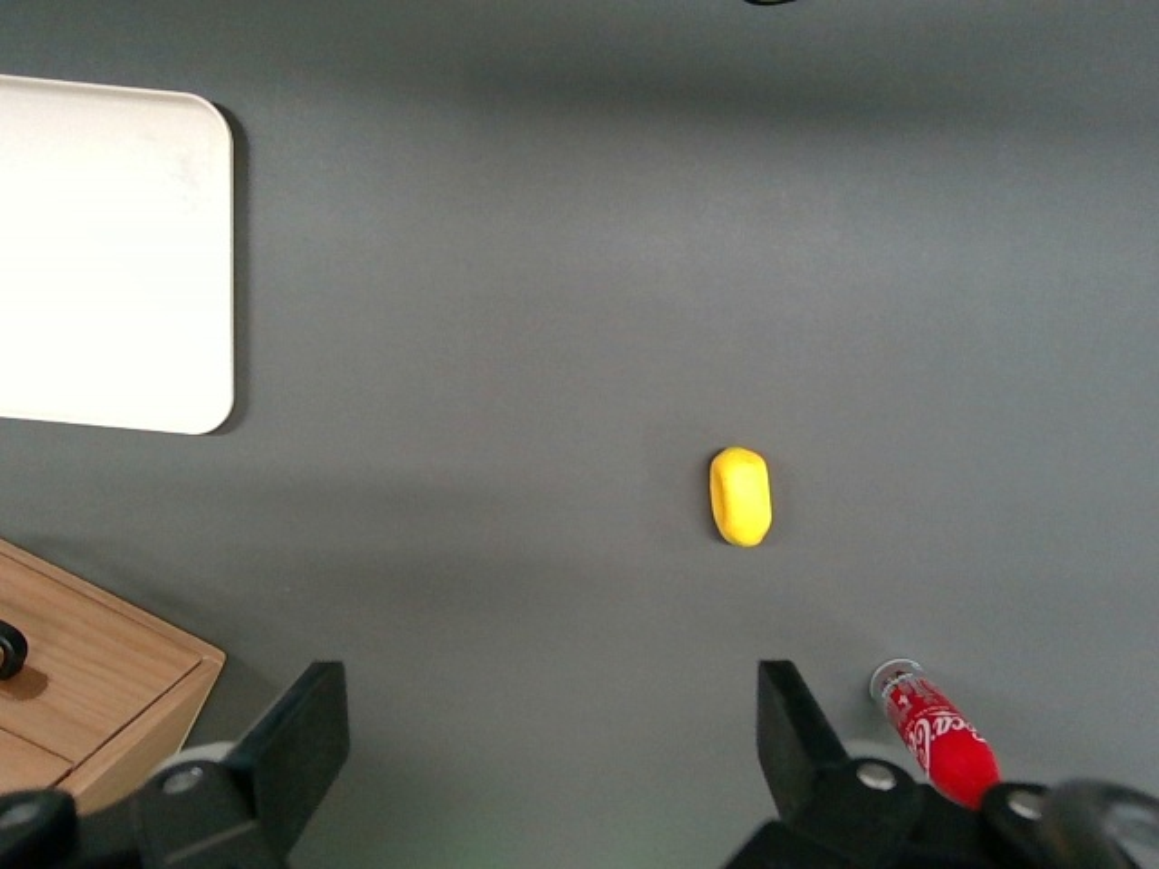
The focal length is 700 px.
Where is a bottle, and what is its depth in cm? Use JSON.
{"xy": [951, 752], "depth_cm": 49.9}
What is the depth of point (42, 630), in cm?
54.0
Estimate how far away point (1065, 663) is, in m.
0.626
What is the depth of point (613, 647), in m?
0.622
